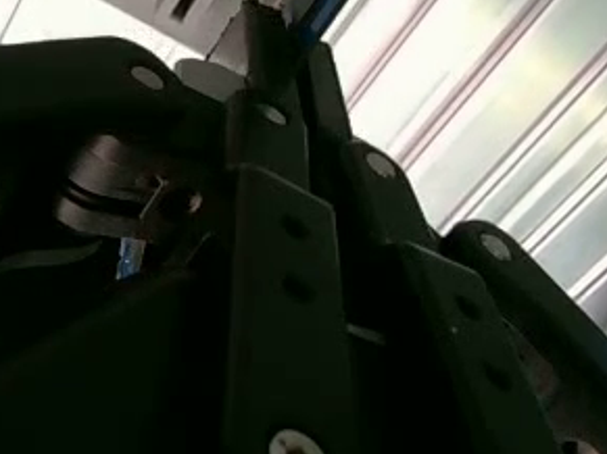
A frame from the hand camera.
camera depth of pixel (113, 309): 80 millimeters
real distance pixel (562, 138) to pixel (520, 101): 28 millimeters
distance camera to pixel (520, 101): 357 millimeters
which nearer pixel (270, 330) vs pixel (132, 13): Pixel (270, 330)
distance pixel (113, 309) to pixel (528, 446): 42 millimeters
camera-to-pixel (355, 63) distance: 341 millimeters
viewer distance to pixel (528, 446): 84 millimeters
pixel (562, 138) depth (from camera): 369 millimeters
